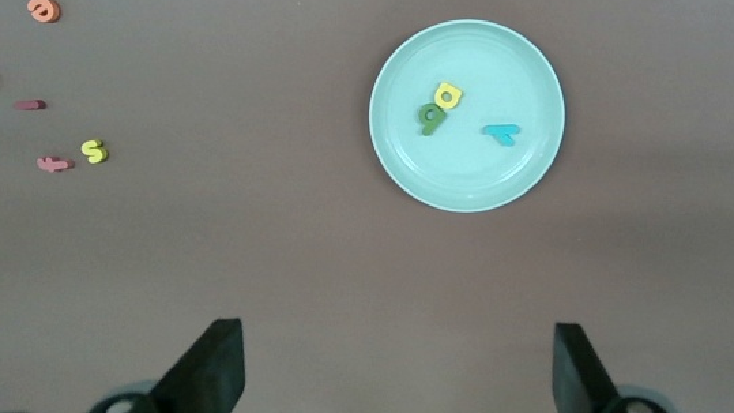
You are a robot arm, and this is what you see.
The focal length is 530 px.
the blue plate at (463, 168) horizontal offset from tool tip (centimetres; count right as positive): 4.3
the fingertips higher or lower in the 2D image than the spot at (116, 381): higher
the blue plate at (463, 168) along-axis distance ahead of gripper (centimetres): 40.9
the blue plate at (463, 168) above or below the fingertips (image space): above
